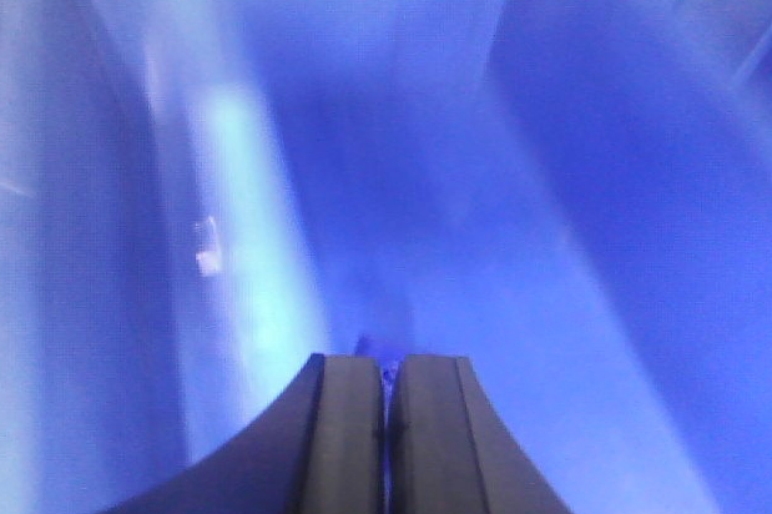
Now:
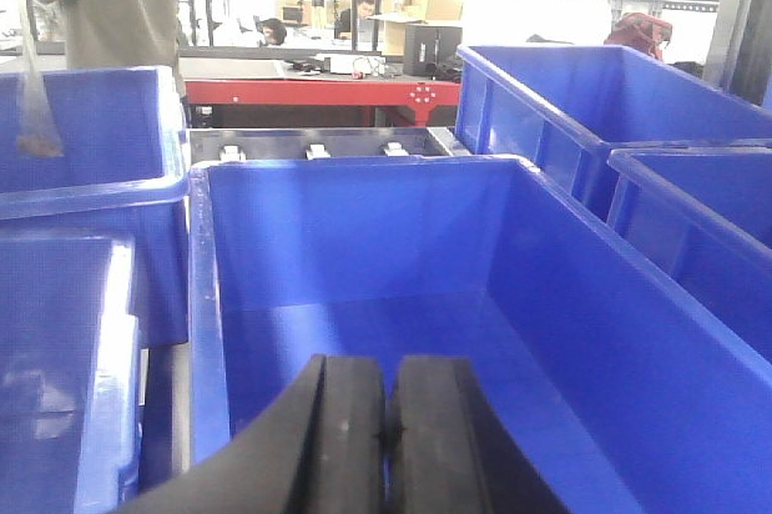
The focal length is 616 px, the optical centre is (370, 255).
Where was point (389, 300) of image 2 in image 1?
[353, 98]
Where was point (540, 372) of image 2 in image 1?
[545, 204]
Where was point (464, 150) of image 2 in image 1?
out of view
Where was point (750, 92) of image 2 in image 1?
out of view
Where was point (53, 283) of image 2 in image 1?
out of view
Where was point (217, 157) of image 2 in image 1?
out of view
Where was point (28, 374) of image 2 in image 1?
out of view
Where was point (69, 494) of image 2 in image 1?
out of view
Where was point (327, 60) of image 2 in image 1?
out of view
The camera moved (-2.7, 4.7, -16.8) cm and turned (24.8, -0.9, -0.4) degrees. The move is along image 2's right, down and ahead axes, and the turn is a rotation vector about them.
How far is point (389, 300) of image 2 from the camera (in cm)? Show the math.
In image 1: (353, 98)
Lens distortion: small
With the camera's turn undone = (353, 98) rotated by (-24.8, 0.9, 0.4) degrees = (363, 369)
Shift in y = 369 - 300 = 69 px
Pixels from centre = 369 - 255 = 114 px
Depth = (focal length * move down - pixels from centre * move ahead) / shift = (616 * 4.7 - 114 * (-16.8)) / 69 = (2895.2 - (-1915.2)) / 69 = 4810.4 / 69 = 69.7 cm
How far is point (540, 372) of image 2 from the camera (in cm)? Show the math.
In image 1: (545, 204)
Lens distortion: small
With the camera's turn undone = (545, 204) rotated by (-24.8, 0.9, 0.4) degrees = (566, 482)
Shift in y = 482 - 372 = 110 px
Pixels from centre = 482 - 255 = 227 px
Depth = (focal length * move down - pixels from centre * move ahead) / shift = (616 * 4.7 - 227 * (-16.8)) / 110 = (2895.2 - (-3813.6)) / 110 = 6708.8 / 110 = 61.0 cm
